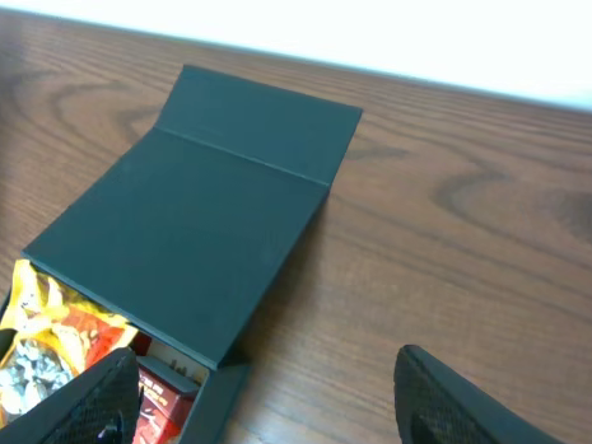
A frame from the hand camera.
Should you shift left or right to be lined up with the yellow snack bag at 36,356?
I'm going with left.
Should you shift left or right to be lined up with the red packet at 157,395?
I'm going with left.
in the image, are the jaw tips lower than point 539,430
No.
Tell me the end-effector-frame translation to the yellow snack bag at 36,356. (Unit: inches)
You'd move 7.3 inches left, 6.6 inches down and 7.5 inches forward.
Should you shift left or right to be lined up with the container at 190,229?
I'm going with left.
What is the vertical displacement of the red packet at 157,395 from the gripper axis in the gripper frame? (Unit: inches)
Offset is 6.1 inches down.
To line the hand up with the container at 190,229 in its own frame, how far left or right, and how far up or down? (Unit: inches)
In the gripper frame, pointing the fingers straight at the container at 190,229 calls for a shift of 2.4 inches left and 2.9 inches down.
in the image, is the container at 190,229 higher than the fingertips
Yes.
